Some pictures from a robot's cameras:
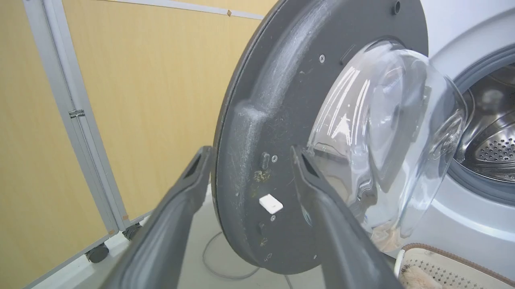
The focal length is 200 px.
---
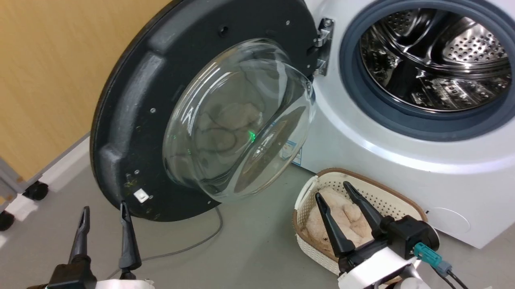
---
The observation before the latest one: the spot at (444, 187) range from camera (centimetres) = 46
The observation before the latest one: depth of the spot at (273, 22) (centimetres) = 17
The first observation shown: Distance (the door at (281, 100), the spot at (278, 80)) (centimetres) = 2
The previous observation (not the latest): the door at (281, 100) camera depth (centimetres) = 17
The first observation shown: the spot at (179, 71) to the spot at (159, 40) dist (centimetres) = 11
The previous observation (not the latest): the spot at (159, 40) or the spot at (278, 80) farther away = spot at (159, 40)
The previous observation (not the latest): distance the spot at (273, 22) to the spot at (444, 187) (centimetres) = 58
